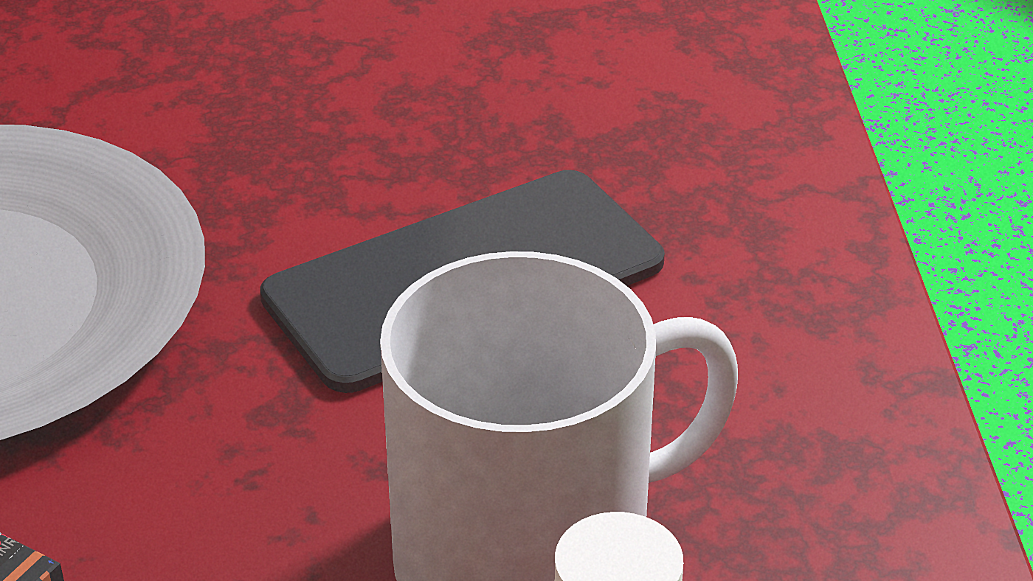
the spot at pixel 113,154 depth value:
85.2 cm
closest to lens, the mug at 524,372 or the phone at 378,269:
The mug
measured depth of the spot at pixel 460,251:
81.3 cm
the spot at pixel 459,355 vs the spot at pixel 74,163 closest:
The spot at pixel 459,355
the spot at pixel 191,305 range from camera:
77.5 cm
